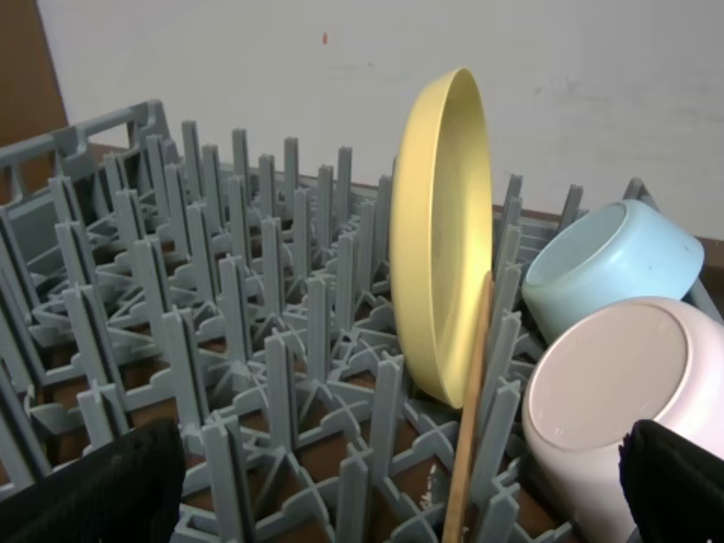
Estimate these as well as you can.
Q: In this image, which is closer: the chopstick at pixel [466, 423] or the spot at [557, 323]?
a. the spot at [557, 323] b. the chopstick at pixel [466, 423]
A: b.
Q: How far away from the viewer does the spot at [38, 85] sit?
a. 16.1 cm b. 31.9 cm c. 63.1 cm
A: c.
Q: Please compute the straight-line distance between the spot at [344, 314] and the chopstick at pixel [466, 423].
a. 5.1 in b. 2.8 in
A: a.
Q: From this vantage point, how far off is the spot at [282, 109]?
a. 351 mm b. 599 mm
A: b.
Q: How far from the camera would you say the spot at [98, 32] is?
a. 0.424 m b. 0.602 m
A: b.
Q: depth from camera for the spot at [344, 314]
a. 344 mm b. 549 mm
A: a.
